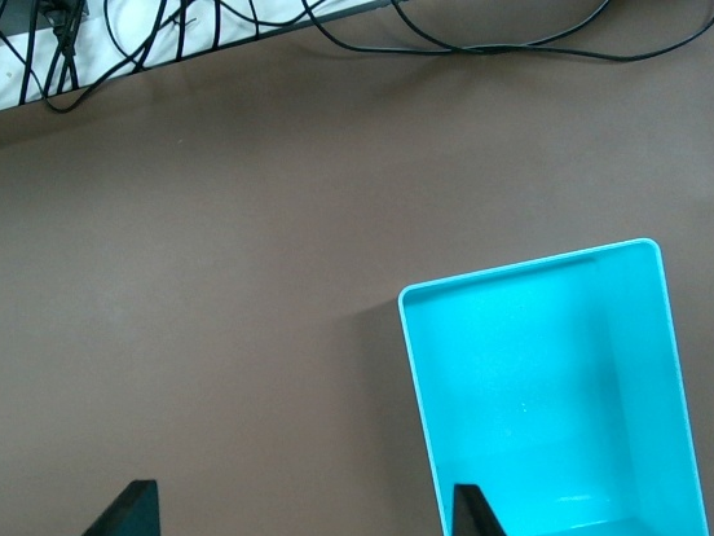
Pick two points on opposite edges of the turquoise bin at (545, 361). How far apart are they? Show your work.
Physical size ≈ 25.2 cm
Edge pixels: (428, 449), (685, 405)
Apparent size = √((685 - 428)² + (449 - 405)²) = 261 px
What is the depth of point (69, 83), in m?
0.566
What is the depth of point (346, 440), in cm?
56.8
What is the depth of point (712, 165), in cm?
54.4
